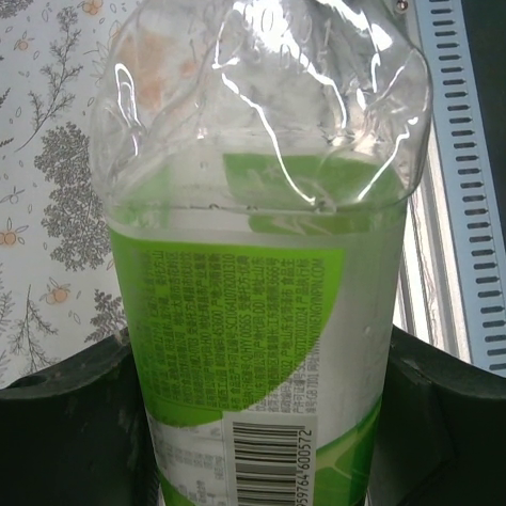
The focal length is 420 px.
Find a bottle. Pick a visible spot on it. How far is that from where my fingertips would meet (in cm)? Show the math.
Where the fingertips would meet: at (264, 303), depth ≈ 14.9 cm
Bottle: at (223, 236), depth ≈ 5.9 cm
Forward = object depth − fingertip depth = 5.9 − 14.9 = -9.0 cm
Right of the fingertips ≈ -0.6 cm
Down from the fingertips ≈ -2.1 cm
Total distance = √(forward² + right² + down²) = √((-9.0)² + (-0.6)² + (-2.1)²) = 9.3 cm
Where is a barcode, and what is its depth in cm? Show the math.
Location: (272, 469)
Opposite edges: (233, 462), (313, 462)
Apparent size = 313 − 233 = 80 px
Real size ≈ 1.5 cm
Depth = focal length × real size / apparent size = 420 × 1.5 / 80 = 7.9 cm
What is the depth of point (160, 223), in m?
0.060
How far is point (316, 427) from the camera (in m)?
0.073
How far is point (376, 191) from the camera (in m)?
0.060
